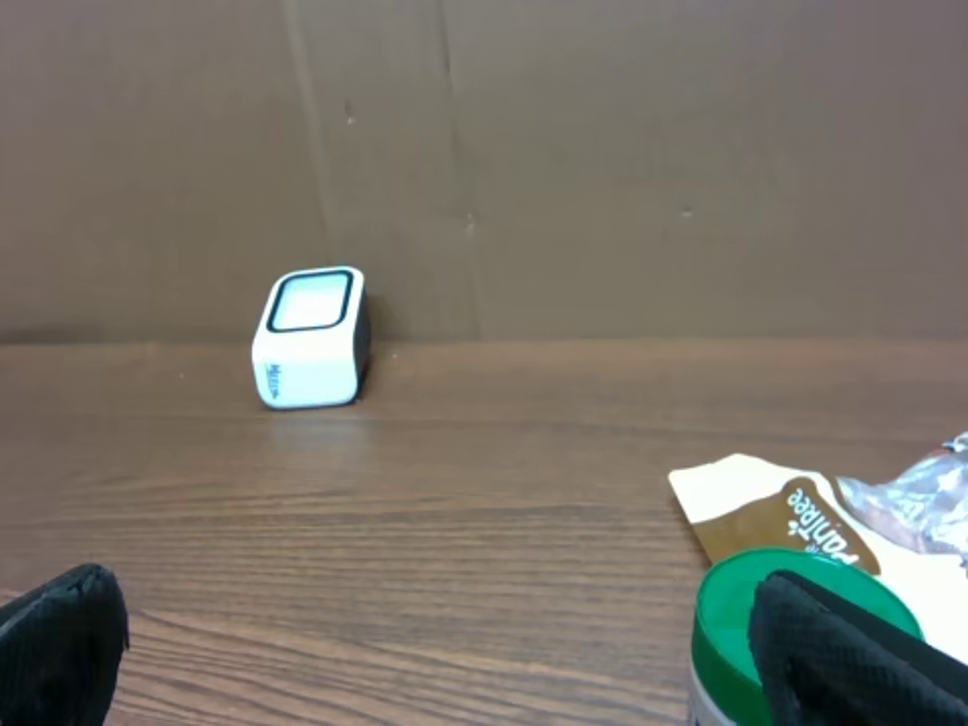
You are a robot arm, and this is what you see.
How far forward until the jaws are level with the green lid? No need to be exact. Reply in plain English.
8 centimeters forward.
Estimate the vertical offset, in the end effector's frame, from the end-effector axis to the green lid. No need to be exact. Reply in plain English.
Target offset 9 centimeters down.
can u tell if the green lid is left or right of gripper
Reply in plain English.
Should be right.
